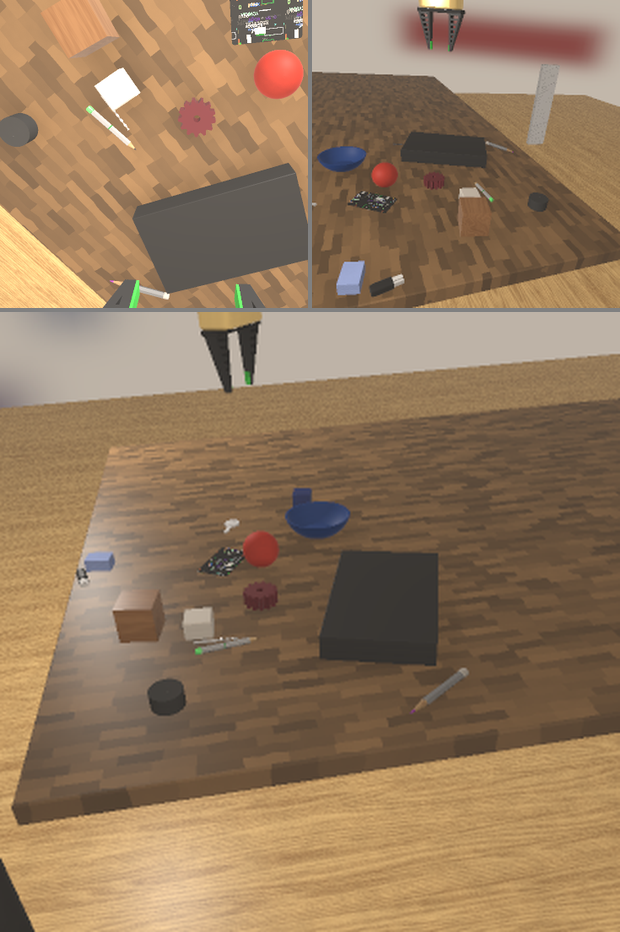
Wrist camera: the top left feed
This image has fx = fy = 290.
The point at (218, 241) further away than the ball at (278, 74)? yes
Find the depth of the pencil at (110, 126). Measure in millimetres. 408 mm or so.
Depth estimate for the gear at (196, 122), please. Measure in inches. The camera is 14.7 in from the gear at (196, 122).
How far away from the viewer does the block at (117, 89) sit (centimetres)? Somewhere near 36.8 cm.
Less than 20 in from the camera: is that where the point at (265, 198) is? yes
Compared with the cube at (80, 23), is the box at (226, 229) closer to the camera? no
